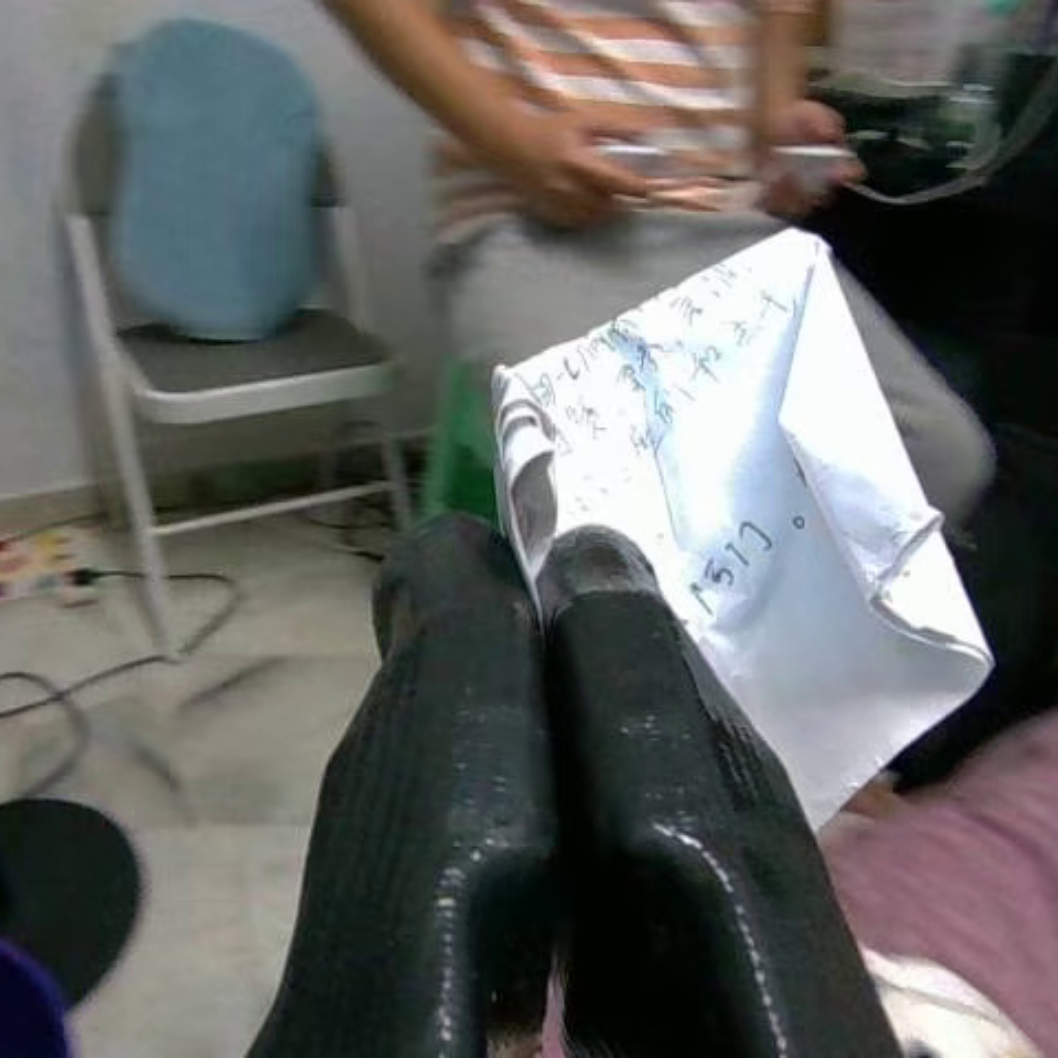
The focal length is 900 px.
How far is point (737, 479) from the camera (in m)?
0.116
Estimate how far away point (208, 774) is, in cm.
108.5
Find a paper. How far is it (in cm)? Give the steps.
Location: (713, 428)
Edges: (632, 308), (841, 801)
Size in pixels = sqrt((841 - 632)^2 + (801 - 308)^2) = 535 px
True size: about 7.0 cm
Depth = focal length * true size / size in pixels = 900 * 7.0 / 535 = 11.8 cm
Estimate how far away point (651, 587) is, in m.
0.090
